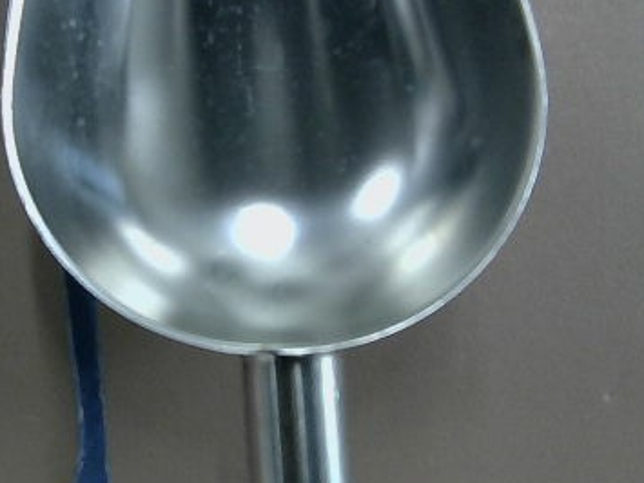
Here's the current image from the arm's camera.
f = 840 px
### At what distance from the camera does the surface at (291, 413) appear? [centimeters] No need to be exact. Digits only.
19

### Depth-wise, how much farther is the surface at (635, 213) than the surface at (430, 115)? [centimeters] No need to be exact. Digits only.
4

### The surface at (516, 57) is how far from the camera? [centimeters] No need to be exact. Digits only.
16

### I want to know how far the surface at (164, 184) is from the camera. [centimeters] No need to be exact. Digits only.
16

### Between the surface at (516, 57) and the surface at (164, 184), what's the distance? [centimeters] No need to be exact. Digits only.
7

### how far away is the surface at (185, 327) from the camera in this shot
[centimeters] No need to be exact. Digits only.
15

### What depth would a depth sensor at the camera report for the surface at (49, 106)? [centimeters] No need to be exact. Digits only.
15

